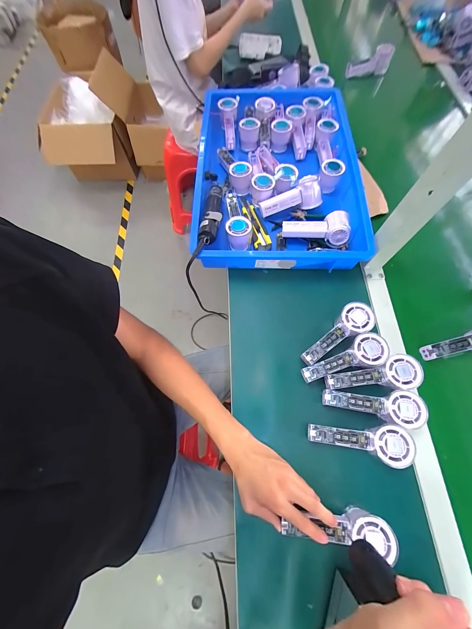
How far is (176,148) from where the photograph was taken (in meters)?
1.224

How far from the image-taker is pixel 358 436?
0.390 metres

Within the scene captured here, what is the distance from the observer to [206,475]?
23.47 inches

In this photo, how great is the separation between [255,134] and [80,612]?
1668mm

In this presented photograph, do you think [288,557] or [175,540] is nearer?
[288,557]

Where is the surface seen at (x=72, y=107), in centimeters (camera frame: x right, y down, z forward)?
(-111.2, -140.4, 165.9)

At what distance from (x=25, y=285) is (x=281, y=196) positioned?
0.537 m

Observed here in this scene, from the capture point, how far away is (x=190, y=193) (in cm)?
192.5

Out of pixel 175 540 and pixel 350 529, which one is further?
pixel 175 540

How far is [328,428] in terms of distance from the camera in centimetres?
39.9

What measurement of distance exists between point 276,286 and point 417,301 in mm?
459

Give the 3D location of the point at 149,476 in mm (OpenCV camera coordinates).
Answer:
(-169, 316, 475)

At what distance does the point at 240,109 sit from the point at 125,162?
1466 millimetres

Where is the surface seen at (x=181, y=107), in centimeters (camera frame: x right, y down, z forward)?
(-23.1, -87.2, 103.1)

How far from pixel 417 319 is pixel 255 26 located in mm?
1148

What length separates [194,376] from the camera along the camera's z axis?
17.10 inches

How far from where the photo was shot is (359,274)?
54.1cm

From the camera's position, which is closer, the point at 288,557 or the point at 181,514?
the point at 288,557

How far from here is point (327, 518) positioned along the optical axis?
339 millimetres

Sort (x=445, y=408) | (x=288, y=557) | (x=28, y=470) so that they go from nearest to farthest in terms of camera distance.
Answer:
(x=28, y=470) < (x=288, y=557) < (x=445, y=408)

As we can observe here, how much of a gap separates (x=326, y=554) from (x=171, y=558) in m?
0.993

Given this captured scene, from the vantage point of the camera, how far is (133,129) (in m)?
1.643

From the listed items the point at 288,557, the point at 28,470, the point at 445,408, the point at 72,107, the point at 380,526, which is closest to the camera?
the point at 28,470
